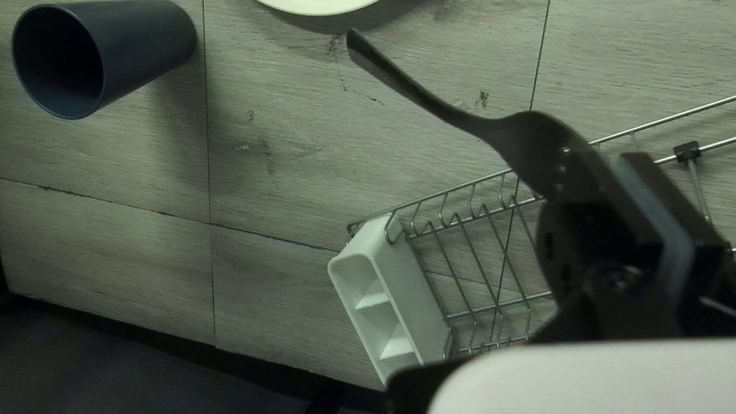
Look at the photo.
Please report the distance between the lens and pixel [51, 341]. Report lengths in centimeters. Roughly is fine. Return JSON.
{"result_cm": 82}
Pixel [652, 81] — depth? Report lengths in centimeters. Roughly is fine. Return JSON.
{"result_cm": 52}
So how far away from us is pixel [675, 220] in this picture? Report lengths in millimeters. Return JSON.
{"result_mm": 127}
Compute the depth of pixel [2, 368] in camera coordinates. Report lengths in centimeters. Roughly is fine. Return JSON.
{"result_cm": 77}
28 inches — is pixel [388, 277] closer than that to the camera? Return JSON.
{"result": true}
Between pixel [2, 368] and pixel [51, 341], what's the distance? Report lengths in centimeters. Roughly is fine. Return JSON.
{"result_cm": 7}
